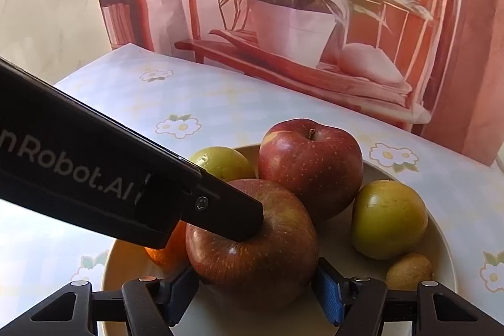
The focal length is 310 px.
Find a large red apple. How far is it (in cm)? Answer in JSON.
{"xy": [261, 273], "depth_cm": 10.8}
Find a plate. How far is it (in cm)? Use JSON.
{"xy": [300, 325], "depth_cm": 15.5}
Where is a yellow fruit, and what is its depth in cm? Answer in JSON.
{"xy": [390, 218], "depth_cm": 15.4}
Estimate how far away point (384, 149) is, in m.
0.258
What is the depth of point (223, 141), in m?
0.273
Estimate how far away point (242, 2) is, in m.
0.409
